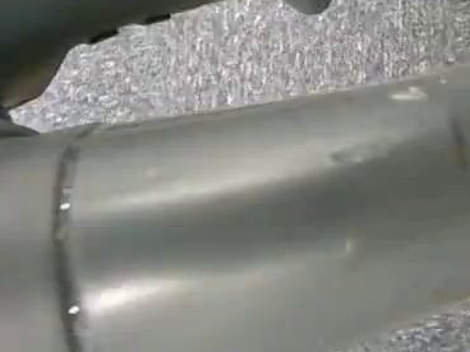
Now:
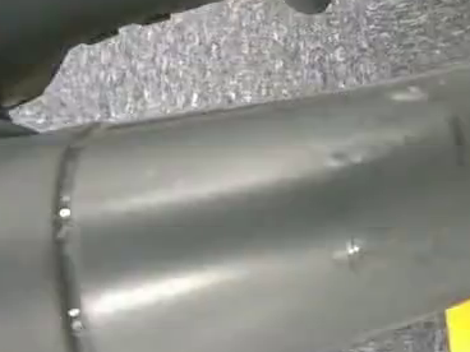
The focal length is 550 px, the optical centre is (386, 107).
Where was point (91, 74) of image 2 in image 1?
[179, 78]
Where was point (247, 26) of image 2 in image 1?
[331, 35]
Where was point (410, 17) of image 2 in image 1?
out of view
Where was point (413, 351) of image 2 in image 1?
out of view
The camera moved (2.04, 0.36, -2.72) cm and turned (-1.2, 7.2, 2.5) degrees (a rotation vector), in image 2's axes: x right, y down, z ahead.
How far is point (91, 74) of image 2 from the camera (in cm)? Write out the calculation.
In image 1: (179, 78)
Lens distortion: small
Without the rotation = (179, 78) rotated by (1.2, -7.2, -2.5) degrees = (94, 76)
Parallax in x = 94 − 91 = 3 px, too small to triangulate
Depth ≈ 85.3 cm
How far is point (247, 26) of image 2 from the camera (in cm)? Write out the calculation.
In image 1: (331, 35)
Lens distortion: small
Without the rotation = (331, 35) rotated by (1.2, -7.2, -2.5) degrees = (256, 26)
Parallax in x = 256 − 247 = 9 px, too small to triangulate
Depth ≈ 80.9 cm
